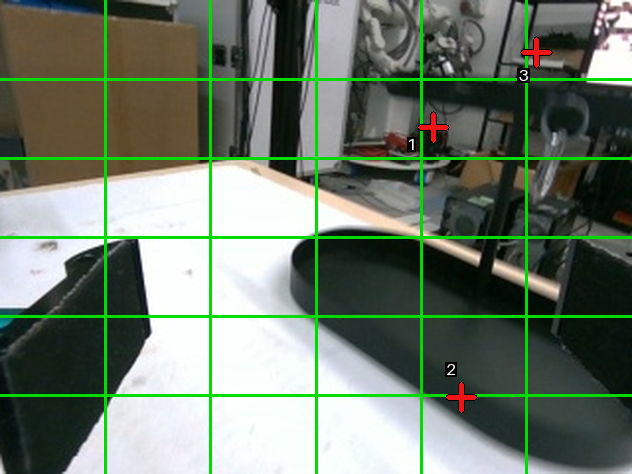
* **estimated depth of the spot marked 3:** 284 cm
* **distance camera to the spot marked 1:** 354 cm
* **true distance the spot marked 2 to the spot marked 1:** 354 cm
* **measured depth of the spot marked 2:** 26 cm
